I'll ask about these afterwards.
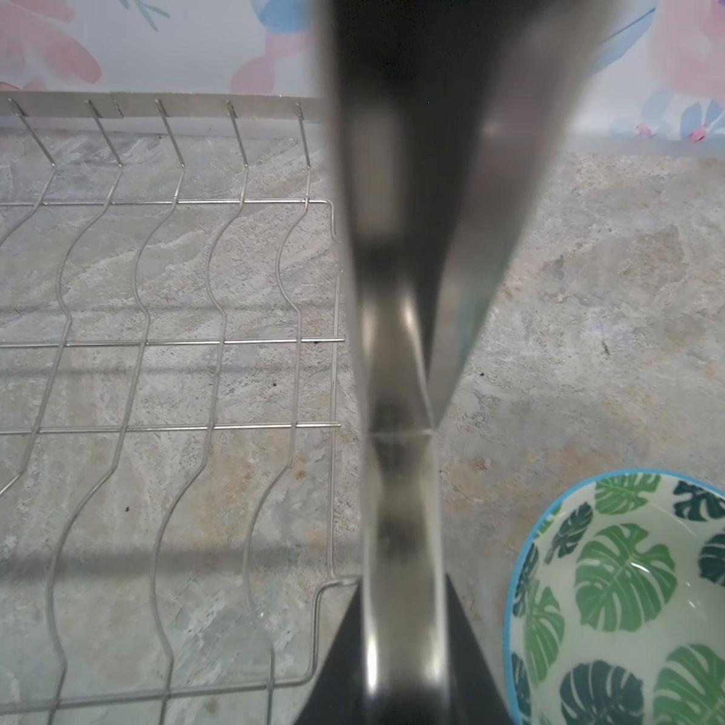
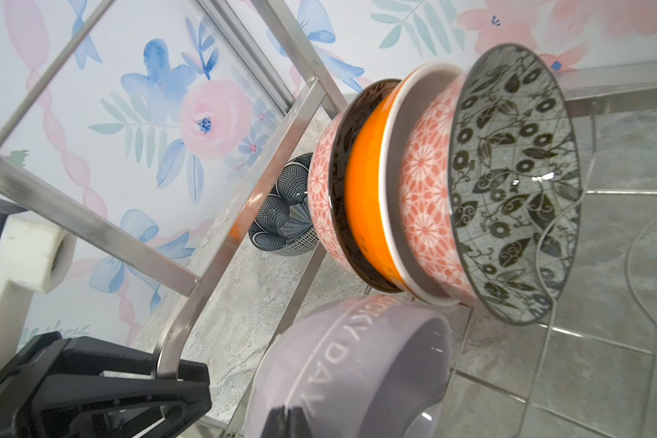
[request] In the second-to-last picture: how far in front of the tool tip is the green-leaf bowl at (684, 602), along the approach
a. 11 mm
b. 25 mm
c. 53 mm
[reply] c.
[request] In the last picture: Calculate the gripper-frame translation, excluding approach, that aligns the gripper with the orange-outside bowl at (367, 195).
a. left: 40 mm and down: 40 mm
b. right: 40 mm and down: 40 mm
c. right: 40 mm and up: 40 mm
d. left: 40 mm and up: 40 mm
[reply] c.
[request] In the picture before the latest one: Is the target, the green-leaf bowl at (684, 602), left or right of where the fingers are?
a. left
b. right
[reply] b.
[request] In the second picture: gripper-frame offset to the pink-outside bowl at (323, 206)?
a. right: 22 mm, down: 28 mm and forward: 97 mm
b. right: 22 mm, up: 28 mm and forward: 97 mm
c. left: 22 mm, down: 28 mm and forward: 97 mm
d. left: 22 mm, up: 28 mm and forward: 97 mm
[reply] b.
